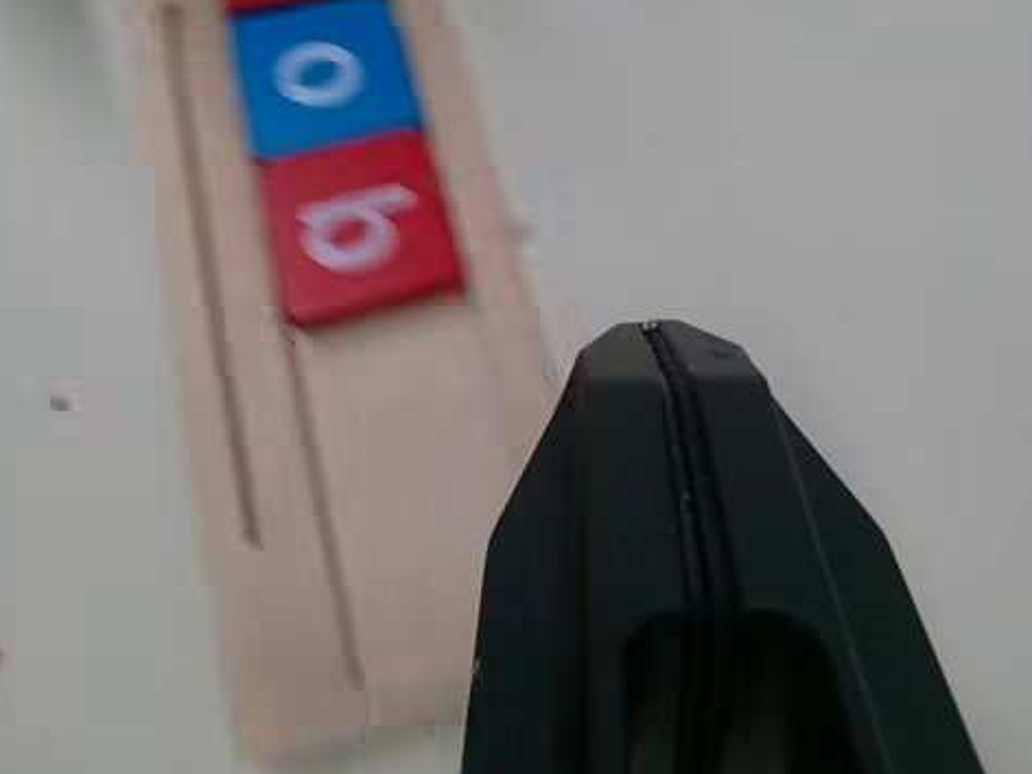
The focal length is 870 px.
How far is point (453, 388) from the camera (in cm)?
14.1
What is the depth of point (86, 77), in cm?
16.2
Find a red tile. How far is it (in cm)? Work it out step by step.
Location: (359, 226)
Endpoints: (273, 249), (443, 207)
Apparent span = √((443 − 273)² + (249 − 207)²) = 175 px
Actual span ≈ 2.8 cm
Depth = focal length × actual span / apparent span = 870 × 2.8 / 175 = 13.9 cm
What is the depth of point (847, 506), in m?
0.070
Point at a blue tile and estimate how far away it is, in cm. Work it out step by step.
Location: (324, 73)
Endpoints: (240, 89), (406, 58)
Apparent span = √((406 − 240)² + (89 − 58)²) = 169 px
Actual span ≈ 2.9 cm
Depth = focal length × actual span / apparent span = 870 × 2.9 / 169 = 14.9 cm
